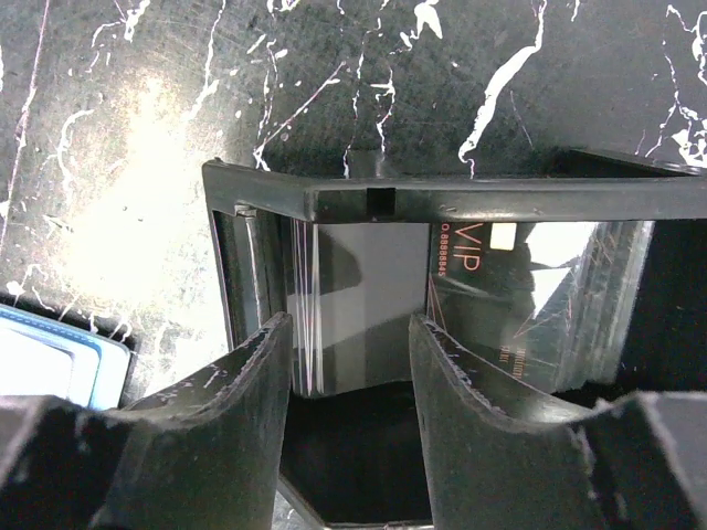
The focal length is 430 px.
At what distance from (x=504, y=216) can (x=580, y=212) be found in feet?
0.077

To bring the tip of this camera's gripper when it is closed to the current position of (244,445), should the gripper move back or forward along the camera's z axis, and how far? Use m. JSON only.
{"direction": "back", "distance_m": 0.066}

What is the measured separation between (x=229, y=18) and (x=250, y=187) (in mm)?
78

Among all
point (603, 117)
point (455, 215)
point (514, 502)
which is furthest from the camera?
point (603, 117)

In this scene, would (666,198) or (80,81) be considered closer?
(666,198)

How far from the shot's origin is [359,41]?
0.159m

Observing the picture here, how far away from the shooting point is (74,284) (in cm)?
19.0

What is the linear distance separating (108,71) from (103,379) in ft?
0.439

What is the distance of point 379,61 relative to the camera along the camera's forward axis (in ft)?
0.531

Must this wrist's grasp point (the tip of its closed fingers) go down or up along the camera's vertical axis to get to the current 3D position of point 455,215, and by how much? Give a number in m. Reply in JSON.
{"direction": "up", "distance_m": 0.033}

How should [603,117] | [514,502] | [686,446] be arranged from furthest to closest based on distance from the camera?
[603,117] > [514,502] > [686,446]

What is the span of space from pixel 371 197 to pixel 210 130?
9.8cm

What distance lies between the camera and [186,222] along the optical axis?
18.2cm

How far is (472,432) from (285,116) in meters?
0.138

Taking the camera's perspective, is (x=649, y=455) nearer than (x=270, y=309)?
Yes

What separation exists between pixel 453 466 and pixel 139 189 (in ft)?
0.519

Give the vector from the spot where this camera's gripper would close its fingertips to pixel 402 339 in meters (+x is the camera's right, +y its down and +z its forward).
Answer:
(0.020, 0.010, 0.032)

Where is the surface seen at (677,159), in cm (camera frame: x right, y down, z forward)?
(13.4, -4.6, 17.9)

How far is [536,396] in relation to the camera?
0.252ft

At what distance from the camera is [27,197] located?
17.5cm

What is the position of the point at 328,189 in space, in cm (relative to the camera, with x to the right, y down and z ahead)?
(-0.7, -1.9, 10.1)

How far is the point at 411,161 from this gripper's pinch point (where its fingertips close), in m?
0.073

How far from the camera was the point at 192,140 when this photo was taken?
170 mm

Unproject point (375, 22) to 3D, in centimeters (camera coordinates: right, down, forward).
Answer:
(0.6, -9.1, 15.7)

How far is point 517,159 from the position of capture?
0.581 feet

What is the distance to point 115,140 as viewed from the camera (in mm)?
169
